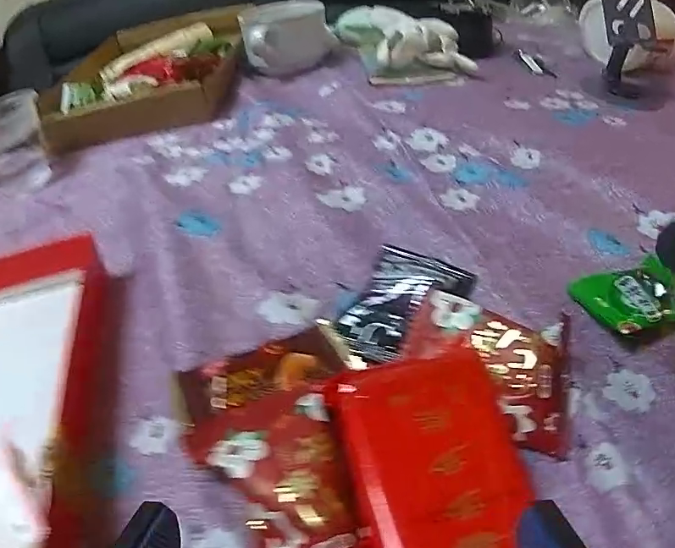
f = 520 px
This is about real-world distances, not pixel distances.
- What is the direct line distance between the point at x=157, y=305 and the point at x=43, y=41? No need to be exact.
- The vector from the point at x=157, y=305 to the point at x=43, y=41 has a length of 1532 millimeters.
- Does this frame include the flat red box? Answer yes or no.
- Yes.
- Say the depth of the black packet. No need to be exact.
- In camera coordinates, the black packet has a depth of 215 millimeters.
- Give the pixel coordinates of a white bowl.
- x=289, y=34
